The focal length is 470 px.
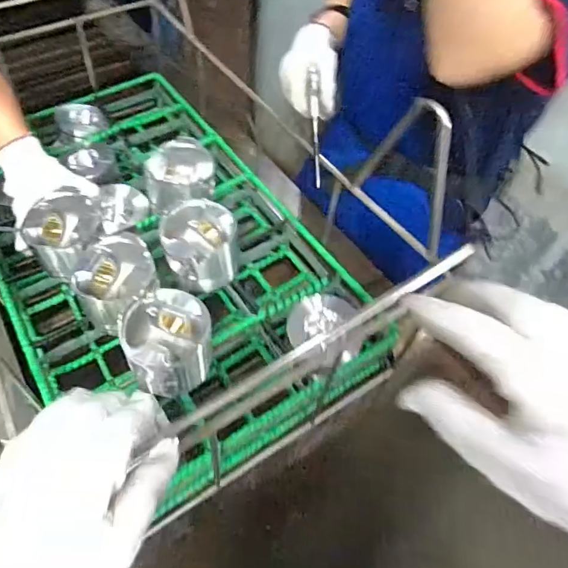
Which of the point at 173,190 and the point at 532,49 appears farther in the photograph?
the point at 173,190

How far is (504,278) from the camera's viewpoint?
1.225 metres

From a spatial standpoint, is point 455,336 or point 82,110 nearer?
point 455,336

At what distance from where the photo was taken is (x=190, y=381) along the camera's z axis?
0.627 metres

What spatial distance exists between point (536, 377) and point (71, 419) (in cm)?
26.9

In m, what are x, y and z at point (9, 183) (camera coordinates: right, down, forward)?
(-0.429, -0.157, 0.678)

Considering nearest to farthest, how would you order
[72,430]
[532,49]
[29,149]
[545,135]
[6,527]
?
1. [6,527]
2. [72,430]
3. [532,49]
4. [29,149]
5. [545,135]

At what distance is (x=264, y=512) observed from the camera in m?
1.233

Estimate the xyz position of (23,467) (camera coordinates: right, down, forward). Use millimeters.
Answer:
(-154, 108, 269)

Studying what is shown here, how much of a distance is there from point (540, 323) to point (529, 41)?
0.946 ft

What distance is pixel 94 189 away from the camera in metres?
0.687

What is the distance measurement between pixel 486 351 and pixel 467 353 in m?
0.011

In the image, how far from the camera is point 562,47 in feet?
1.424

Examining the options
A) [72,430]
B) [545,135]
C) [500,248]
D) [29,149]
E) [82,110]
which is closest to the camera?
[72,430]

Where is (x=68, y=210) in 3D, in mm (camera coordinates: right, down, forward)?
(-337, -116, 688)

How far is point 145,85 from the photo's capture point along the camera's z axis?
1.080 metres

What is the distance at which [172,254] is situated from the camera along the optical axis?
0.670m

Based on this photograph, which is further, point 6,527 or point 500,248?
point 500,248

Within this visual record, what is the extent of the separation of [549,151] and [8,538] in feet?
3.821

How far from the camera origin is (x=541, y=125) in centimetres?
105.8

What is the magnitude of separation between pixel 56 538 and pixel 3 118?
637 millimetres

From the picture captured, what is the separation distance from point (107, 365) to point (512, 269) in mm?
976

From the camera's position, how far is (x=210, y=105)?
4.222 ft
